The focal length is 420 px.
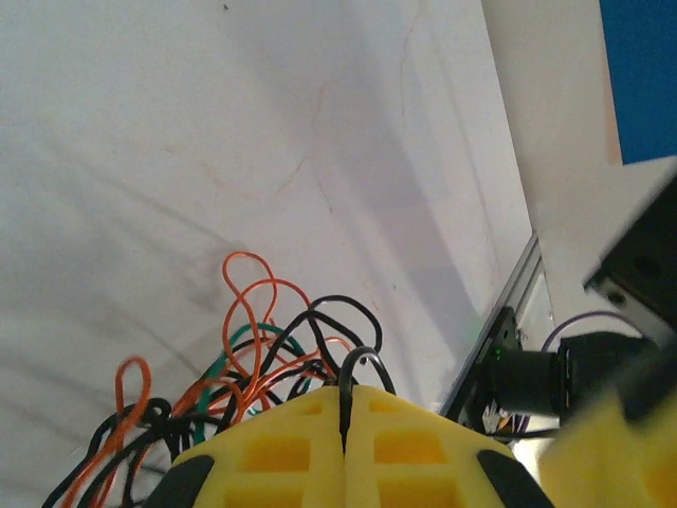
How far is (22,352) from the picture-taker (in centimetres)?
12.9

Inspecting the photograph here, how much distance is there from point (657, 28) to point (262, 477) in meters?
0.65

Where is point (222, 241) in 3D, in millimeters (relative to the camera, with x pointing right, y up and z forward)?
(-54, 5, 191)

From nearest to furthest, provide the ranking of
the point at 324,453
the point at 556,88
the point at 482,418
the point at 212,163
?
the point at 324,453 < the point at 212,163 < the point at 482,418 < the point at 556,88

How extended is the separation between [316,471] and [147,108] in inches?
6.30

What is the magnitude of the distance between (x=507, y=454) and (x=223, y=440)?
46 millimetres

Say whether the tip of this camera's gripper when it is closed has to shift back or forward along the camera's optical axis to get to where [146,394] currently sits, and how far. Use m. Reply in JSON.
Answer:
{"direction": "forward", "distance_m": 0.060}

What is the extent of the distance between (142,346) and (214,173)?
0.268ft

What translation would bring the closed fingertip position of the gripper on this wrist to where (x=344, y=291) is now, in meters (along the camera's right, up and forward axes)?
(0.002, 0.011, 0.165)

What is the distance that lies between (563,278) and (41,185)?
0.70 metres

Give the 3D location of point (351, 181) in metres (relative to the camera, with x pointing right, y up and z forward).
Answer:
(0.008, 0.048, 0.275)

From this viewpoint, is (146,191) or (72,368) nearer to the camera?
(72,368)

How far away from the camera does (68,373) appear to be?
138 millimetres

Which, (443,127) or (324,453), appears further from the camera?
(443,127)

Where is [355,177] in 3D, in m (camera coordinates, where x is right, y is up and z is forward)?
(0.011, 0.051, 0.279)

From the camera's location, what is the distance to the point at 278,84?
0.23m

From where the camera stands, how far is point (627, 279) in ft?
0.37

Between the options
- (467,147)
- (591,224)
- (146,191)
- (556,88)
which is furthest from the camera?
(591,224)

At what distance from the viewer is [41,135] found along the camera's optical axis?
138mm

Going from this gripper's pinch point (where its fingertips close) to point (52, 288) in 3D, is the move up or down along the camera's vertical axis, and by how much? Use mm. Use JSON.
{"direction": "up", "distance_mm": 23}

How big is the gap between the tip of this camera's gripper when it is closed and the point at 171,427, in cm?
9.7

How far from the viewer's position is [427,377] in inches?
13.02

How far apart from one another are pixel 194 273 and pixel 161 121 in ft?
0.21

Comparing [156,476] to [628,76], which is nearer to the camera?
[156,476]

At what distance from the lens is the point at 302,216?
0.769 feet

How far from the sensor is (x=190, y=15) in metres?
0.19

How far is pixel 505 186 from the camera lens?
54.5 centimetres
